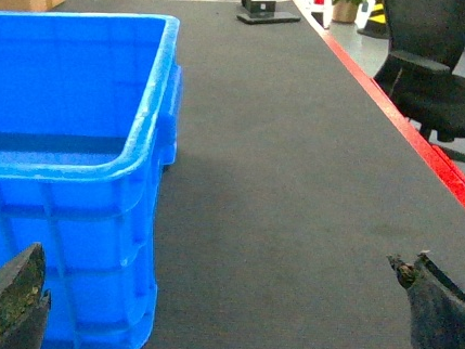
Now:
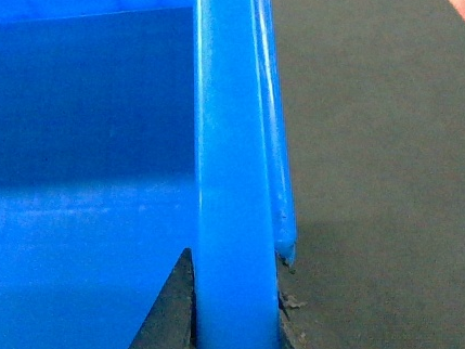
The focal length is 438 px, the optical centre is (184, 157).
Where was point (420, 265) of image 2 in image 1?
[300, 215]
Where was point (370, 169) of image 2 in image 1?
[272, 160]
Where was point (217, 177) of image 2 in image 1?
moved
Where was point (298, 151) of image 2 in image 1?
[217, 145]
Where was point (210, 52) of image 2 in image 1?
moved
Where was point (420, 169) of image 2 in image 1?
[311, 163]
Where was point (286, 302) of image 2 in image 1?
on the gripper
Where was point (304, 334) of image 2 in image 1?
on the gripper
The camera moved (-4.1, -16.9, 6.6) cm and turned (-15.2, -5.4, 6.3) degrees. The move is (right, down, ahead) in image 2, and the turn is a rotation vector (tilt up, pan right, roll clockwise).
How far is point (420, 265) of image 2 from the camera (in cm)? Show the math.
Same point in image 1: (300, 215)
Lens distortion: small
With the camera's turn undone = (300, 215) rotated by (15.2, 5.4, -6.3) degrees = (346, 82)
Disparity in y = 82 − 265 = -183 px
Pixels from centre = 82 − 157 = -75 px
Depth = (focal length × move down − pixels from centre × move ahead) / disparity = (438 × (-16.9) − (-75) × 6.6) / (-183) = (-7402.2 − (-495)) / (-183) = -6907.2 / (-183) = 37.7 cm
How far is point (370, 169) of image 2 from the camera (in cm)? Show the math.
Same point in image 1: (272, 160)
Lens distortion: small
With the camera's turn undone = (272, 160) rotated by (15.2, 5.4, -6.3) degrees = (313, 27)
Disparity in y = 27 − 169 = -142 px
Pixels from centre = 27 − 157 = -130 px
Depth = (focal length × move down − pixels from centre × move ahead) / disparity = (438 × (-16.9) − (-130) × 6.6) / (-142) = (-7402.2 − (-858)) / (-142) = -6544.2 / (-142) = 46.1 cm
